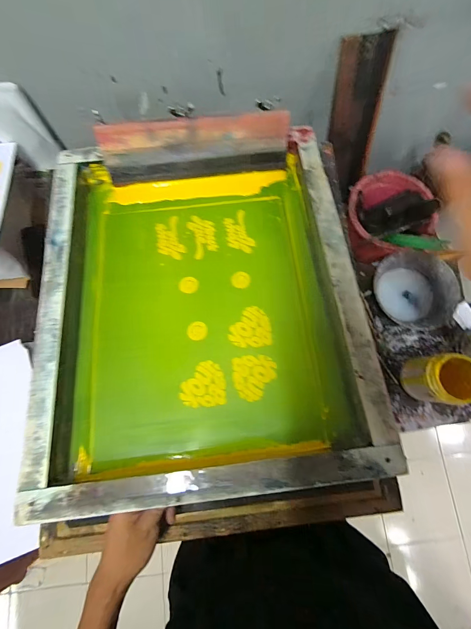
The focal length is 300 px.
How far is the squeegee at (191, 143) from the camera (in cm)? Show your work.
Endpoints: (102, 155), (288, 137)
Real size: about 28.9 cm
Apparent size = sqrt((288 - 102)^2 + (155 - 137)^2) = 187 px
Distance from the camera = focal length * real size / apparent size = 300 * 28.9 / 187 = 46.4 cm
